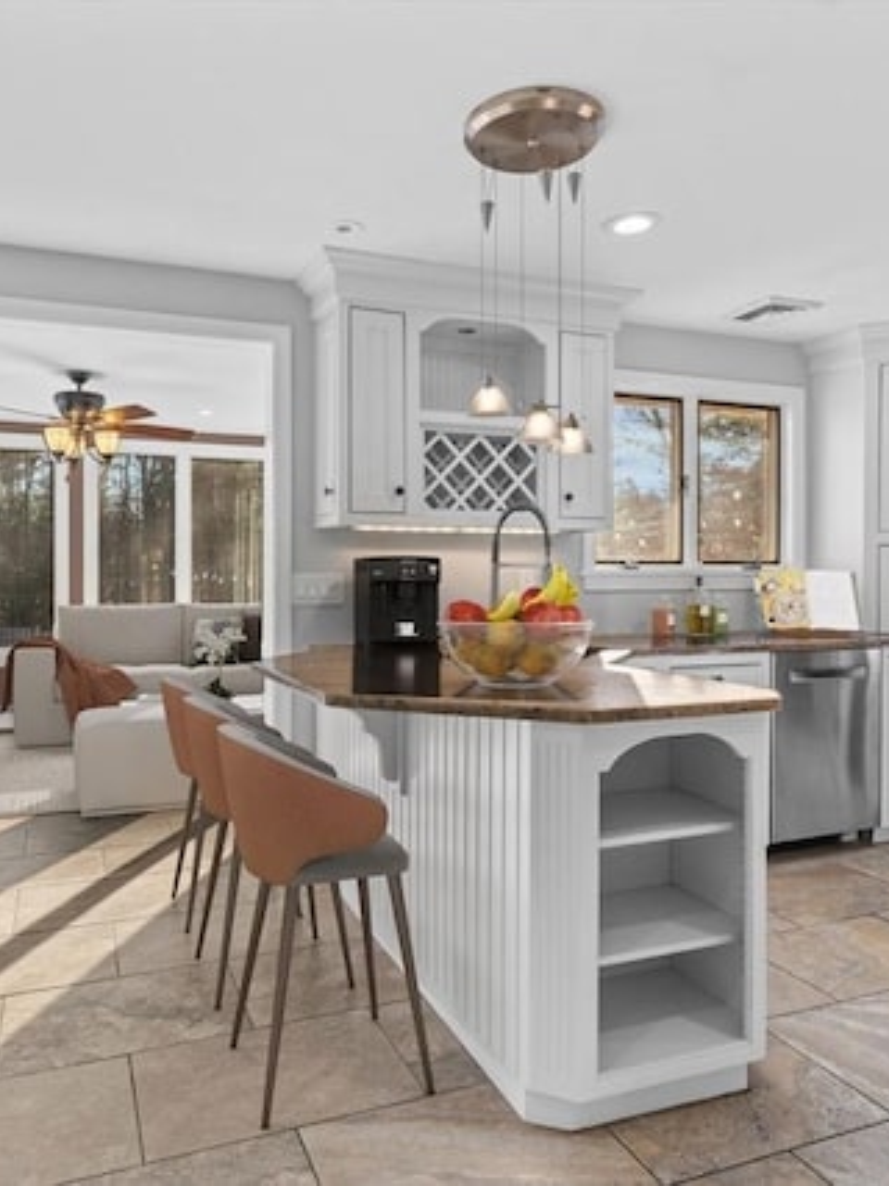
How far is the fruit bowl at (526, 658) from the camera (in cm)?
214.6
